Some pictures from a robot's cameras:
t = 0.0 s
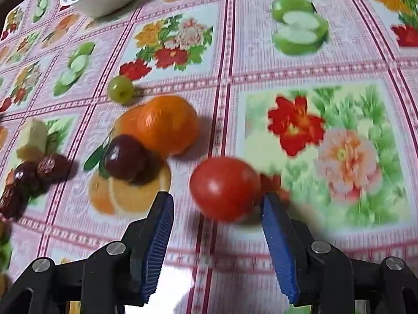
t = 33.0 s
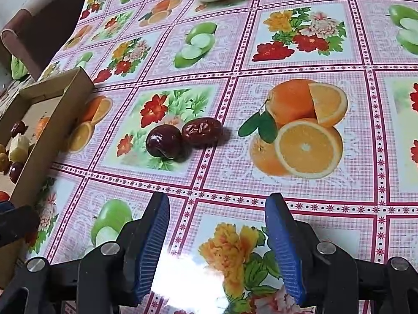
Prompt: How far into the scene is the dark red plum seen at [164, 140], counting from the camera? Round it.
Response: 8 inches

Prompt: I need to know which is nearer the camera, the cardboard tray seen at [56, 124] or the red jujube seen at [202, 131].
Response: the red jujube

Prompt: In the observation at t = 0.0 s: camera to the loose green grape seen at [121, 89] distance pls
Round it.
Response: 8 inches

